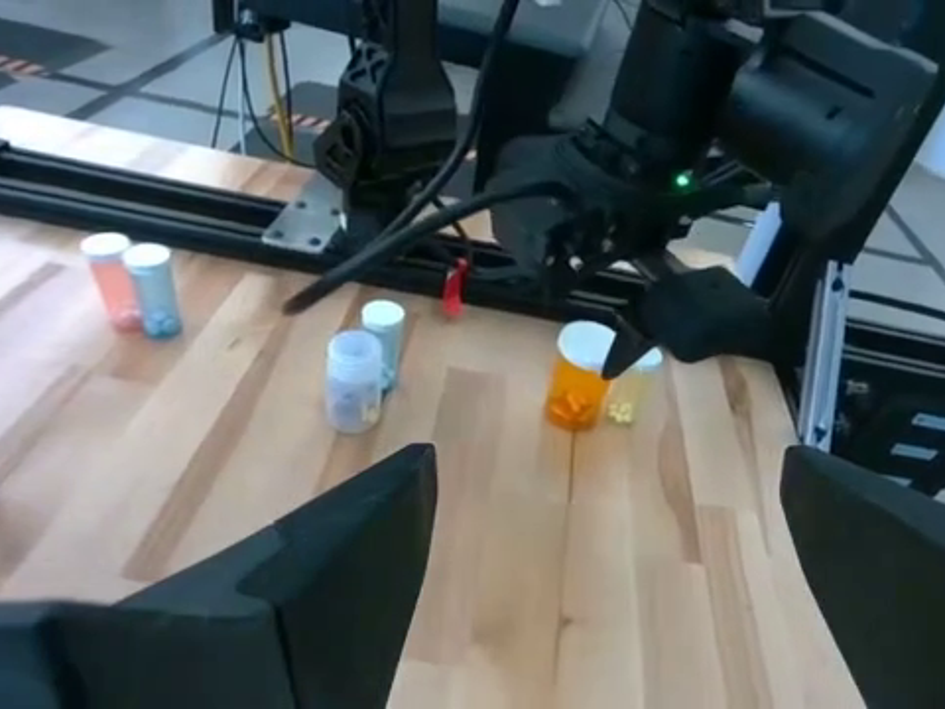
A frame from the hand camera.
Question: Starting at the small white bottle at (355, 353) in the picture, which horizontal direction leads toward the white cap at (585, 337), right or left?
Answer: right

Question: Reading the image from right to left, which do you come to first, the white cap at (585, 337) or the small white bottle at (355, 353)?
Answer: the white cap

